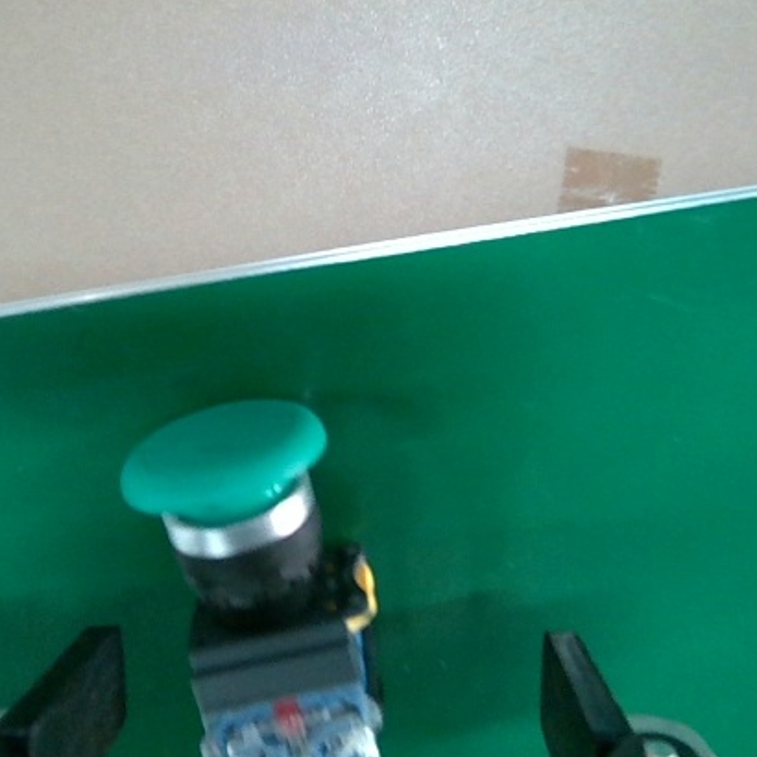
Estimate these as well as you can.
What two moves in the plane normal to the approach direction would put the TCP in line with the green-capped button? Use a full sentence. To center the green-capped button on the tool axis, the gripper moves 21 mm to the left and 48 mm up.
